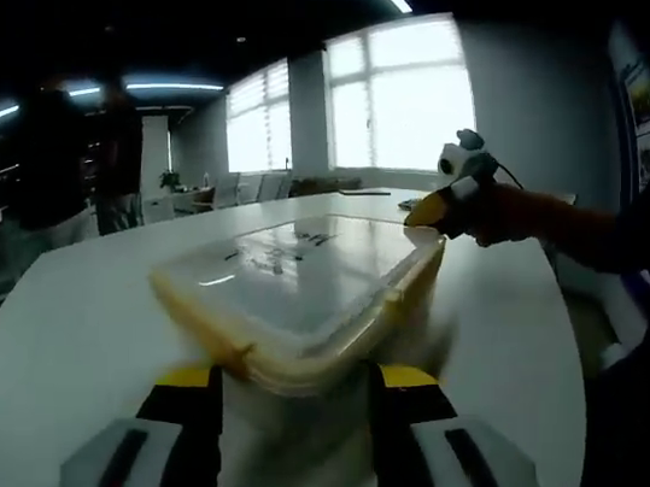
### What distance is the point at (370, 176) from the camera at, in meters? Just the number.
2.80

### Now determine: the point at (457, 83) or the point at (368, 292), which is farther from the camera?
point at (457, 83)

### depth from camera for the point at (249, 105)
(Unit: meters) Just the number.
3.91

### Does the point at (396, 76) lie farther from the camera than the point at (479, 314)?
Yep.

### Please determine how far apart the point at (370, 176) and the point at (396, 76) are. (Unit: meters) Just the number.
1.21

### Camera-to-point at (299, 60) range, in meters? Just the number.
2.95

### What's the straight distance from the point at (457, 83) over to the point at (368, 292), in meters? Just the number.
2.68

